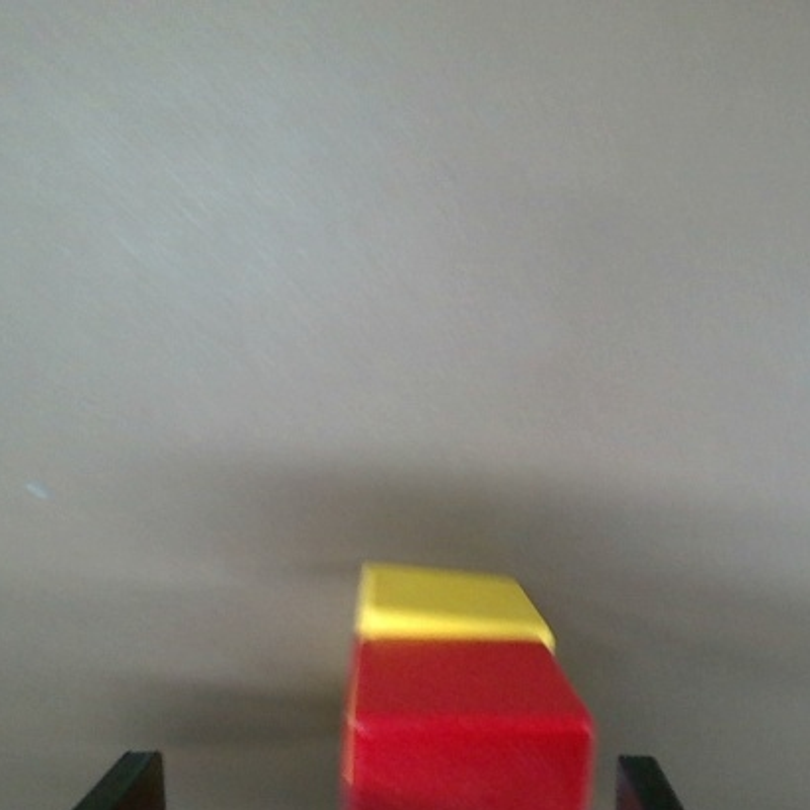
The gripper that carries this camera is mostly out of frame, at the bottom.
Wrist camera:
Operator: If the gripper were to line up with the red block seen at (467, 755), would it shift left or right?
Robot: right
